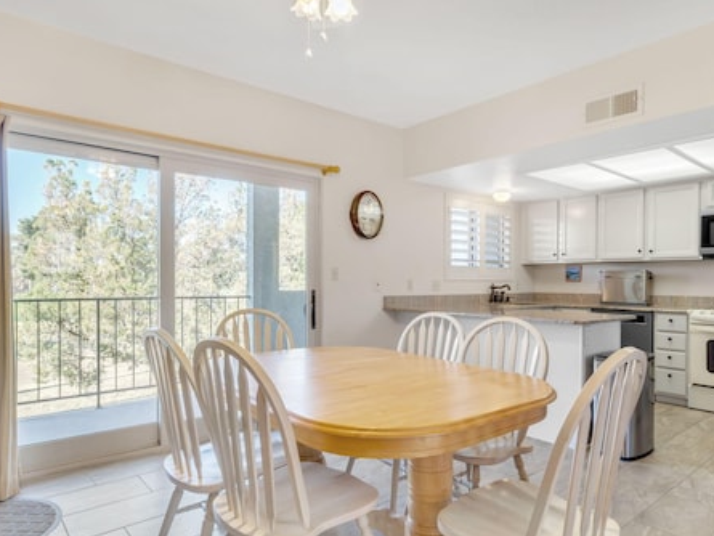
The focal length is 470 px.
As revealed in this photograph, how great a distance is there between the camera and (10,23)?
105 inches

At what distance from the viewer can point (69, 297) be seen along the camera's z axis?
2903mm

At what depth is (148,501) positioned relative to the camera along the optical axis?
93.6 inches

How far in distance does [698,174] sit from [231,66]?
153 inches

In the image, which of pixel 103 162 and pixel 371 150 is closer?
pixel 103 162

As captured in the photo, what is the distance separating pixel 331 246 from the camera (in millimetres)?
3814

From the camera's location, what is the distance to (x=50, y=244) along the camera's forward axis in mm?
2839

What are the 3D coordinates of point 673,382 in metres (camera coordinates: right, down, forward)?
(2.88, 1.04, 3.98)

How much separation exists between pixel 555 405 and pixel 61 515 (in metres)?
2.94

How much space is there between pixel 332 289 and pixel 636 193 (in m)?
3.21

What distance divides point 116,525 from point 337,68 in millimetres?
2825

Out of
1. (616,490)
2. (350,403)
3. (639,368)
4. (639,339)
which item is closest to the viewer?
(639,368)

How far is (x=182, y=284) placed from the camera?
319 cm

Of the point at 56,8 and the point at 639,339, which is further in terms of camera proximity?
the point at 639,339

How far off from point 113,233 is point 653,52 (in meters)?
3.39

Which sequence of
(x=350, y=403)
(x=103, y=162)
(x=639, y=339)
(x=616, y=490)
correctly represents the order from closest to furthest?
1. (x=350, y=403)
2. (x=616, y=490)
3. (x=103, y=162)
4. (x=639, y=339)

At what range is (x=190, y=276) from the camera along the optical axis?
10.6 feet

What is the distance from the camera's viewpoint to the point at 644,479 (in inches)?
96.3

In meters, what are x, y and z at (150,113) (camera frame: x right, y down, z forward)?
(-1.27, -0.96, 3.06)

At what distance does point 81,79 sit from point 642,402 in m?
3.87

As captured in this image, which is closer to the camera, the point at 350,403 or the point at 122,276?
the point at 350,403

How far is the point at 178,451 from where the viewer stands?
1.66 metres

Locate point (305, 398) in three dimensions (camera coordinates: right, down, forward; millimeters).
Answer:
(-159, 419, 1478)
